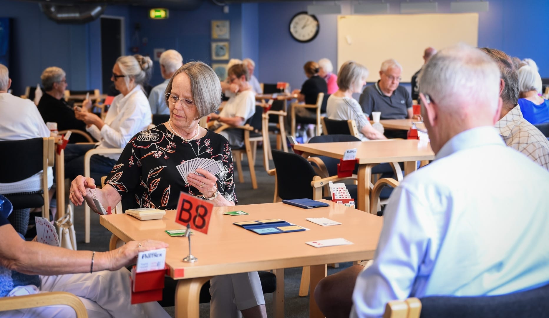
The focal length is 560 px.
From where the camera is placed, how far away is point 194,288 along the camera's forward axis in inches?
55.5

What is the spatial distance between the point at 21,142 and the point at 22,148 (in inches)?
2.1

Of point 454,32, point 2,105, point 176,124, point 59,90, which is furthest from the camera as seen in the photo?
point 454,32

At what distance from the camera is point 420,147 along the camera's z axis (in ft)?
12.1

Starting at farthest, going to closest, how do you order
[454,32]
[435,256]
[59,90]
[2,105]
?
[454,32] → [59,90] → [2,105] → [435,256]

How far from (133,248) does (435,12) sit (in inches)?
462

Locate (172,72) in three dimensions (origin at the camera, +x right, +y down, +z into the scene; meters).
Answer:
(-1.05, -0.88, 5.70)

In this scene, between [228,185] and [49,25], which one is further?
[49,25]

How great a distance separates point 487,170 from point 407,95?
5142mm

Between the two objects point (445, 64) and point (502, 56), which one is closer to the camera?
point (445, 64)

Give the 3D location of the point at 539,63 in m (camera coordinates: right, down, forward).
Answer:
(5.60, -2.02, 11.78)

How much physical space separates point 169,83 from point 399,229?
156 cm

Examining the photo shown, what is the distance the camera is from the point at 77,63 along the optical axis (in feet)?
40.9

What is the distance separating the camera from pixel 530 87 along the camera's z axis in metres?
4.05

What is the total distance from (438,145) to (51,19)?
11.6m

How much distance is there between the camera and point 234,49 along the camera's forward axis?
12.4 m

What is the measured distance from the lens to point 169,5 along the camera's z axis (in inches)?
454

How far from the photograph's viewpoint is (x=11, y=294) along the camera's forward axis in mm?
1554

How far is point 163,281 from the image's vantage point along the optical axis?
141 cm

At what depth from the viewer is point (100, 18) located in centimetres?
1307

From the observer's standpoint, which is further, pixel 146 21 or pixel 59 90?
pixel 146 21

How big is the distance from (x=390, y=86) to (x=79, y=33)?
879 centimetres

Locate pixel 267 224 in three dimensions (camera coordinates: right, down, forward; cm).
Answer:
(-2, 21, 182)
